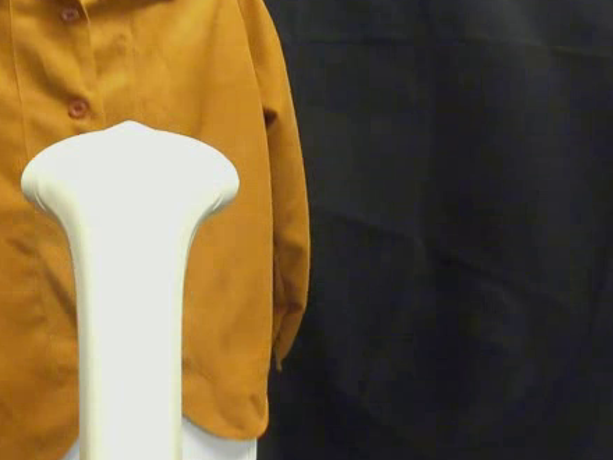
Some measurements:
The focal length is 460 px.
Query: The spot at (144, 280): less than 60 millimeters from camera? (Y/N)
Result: N
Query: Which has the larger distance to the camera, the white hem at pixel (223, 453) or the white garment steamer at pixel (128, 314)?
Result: white hem
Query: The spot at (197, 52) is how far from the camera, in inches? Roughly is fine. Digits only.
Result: 15
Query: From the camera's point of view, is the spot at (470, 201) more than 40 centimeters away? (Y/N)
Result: Y
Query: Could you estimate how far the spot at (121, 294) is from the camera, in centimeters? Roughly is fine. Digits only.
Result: 12
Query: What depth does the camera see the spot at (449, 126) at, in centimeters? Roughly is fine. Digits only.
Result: 72
